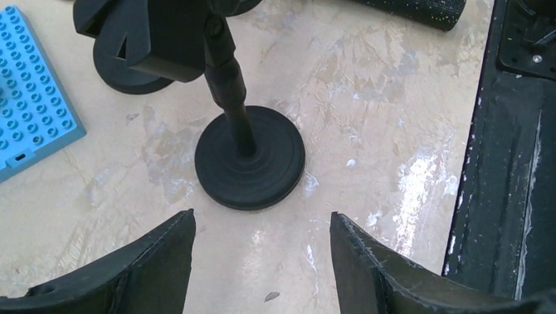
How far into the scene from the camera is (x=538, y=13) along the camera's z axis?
0.39 meters

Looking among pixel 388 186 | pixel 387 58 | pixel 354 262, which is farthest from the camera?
pixel 387 58

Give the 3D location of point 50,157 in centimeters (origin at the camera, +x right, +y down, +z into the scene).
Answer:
(-24.0, 0.1, 37.5)

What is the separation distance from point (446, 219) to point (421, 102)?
0.415ft

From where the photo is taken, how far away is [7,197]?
362 mm

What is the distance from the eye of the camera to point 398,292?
6.9 centimetres

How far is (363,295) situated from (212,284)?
264mm

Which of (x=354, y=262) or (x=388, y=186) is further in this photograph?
(x=388, y=186)

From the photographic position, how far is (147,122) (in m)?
0.39

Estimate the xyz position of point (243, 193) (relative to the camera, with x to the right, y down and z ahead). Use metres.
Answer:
(-0.033, 0.035, 0.341)

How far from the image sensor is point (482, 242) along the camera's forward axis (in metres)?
0.33

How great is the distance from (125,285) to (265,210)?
272 mm

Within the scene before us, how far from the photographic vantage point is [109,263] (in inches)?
3.52

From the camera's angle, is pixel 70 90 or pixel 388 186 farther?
pixel 70 90

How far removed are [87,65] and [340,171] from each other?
0.31 meters

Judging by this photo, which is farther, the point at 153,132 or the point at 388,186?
the point at 153,132

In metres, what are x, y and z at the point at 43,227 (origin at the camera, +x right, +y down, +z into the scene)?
(-0.232, 0.070, 0.350)

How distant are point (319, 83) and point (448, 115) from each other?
141mm

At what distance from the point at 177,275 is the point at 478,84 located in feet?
1.28

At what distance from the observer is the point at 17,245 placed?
0.34 meters

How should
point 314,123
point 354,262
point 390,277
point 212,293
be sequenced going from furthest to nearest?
point 314,123 → point 212,293 → point 354,262 → point 390,277

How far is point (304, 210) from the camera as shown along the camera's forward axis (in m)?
0.35

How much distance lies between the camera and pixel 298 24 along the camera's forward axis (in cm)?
42.2
